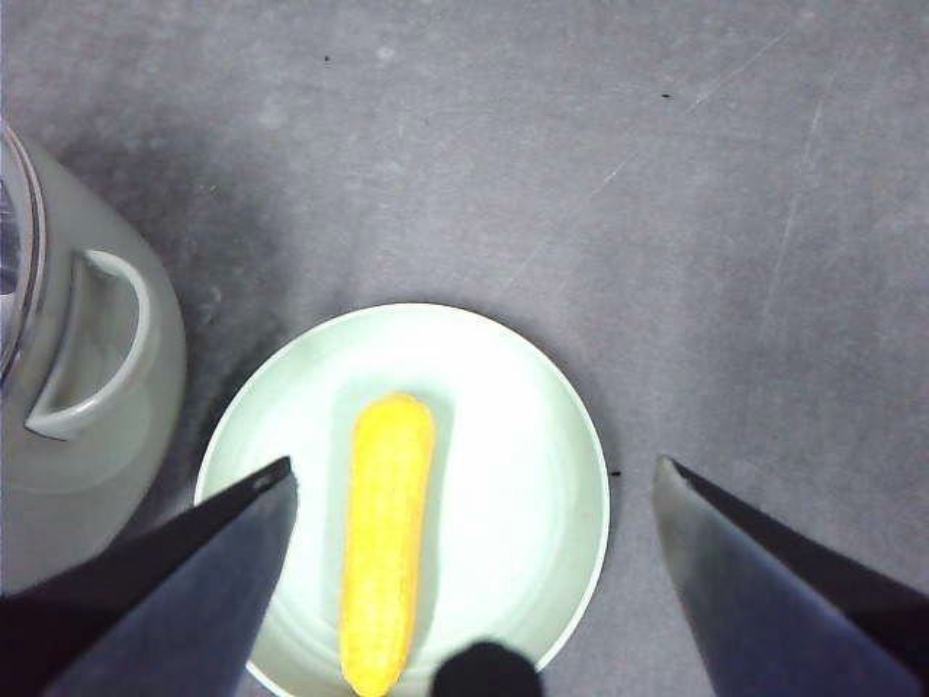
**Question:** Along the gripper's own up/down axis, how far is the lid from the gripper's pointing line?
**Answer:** 3.2 centimetres up.

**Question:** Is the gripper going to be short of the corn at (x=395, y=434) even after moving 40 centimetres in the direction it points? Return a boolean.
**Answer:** False

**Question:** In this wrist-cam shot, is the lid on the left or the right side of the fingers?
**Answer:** Left.

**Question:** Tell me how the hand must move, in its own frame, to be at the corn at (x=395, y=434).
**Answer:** 3.8 centimetres to the left / 8.0 centimetres down / 16.0 centimetres forward.

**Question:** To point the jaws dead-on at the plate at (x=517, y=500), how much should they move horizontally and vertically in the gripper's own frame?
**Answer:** 2.2 centimetres to the right / 12.2 centimetres down.

